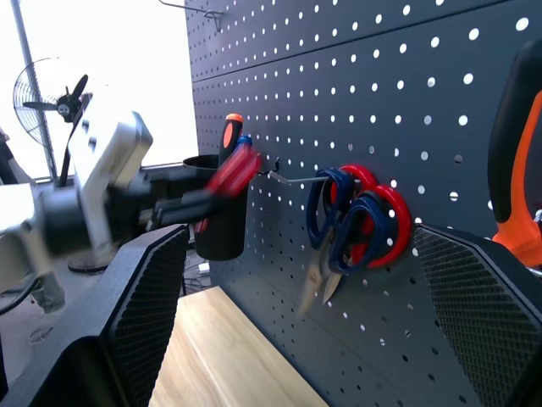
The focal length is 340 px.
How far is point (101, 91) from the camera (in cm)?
19.6
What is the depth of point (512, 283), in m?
0.07
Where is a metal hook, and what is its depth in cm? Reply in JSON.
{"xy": [213, 14], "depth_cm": 47.4}
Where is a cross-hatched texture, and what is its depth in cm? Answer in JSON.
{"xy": [494, 337], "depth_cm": 6.9}
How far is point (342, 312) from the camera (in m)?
0.33
